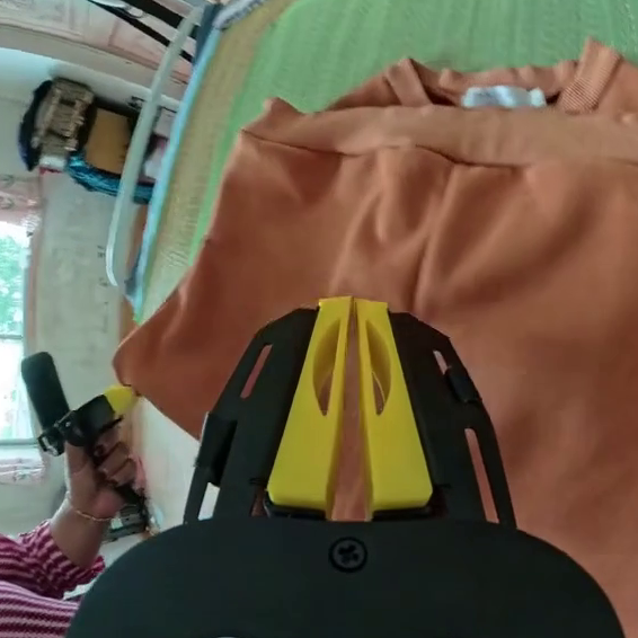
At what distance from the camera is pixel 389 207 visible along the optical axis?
0.24m

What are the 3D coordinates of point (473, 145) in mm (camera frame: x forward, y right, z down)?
(194, 112, -128)

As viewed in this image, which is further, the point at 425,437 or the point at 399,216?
the point at 399,216

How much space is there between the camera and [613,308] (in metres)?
0.12

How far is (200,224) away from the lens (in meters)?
0.57

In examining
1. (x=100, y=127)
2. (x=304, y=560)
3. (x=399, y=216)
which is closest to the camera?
(x=304, y=560)

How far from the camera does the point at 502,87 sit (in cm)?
19.3

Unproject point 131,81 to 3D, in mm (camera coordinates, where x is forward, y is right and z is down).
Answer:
(1397, -1173, -1395)

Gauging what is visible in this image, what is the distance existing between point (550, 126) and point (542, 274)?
111 millimetres

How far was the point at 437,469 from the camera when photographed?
6.3cm

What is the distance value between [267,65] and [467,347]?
1.899 ft

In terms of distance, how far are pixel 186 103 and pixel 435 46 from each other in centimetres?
75.9

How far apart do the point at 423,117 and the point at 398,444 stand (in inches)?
9.97

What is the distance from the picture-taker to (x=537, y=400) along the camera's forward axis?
150 millimetres

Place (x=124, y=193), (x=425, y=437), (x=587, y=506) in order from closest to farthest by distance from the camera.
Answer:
(x=425, y=437) → (x=587, y=506) → (x=124, y=193)

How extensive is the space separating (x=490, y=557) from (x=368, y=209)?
264mm

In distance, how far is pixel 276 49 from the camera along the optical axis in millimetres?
444

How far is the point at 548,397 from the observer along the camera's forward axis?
0.478ft

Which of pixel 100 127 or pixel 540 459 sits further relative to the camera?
pixel 100 127

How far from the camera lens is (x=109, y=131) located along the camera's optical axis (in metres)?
1.71

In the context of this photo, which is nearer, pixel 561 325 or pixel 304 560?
pixel 304 560

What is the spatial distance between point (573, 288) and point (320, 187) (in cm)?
24.7

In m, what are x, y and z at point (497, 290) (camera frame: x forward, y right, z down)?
(0.173, 0.109, -0.017)
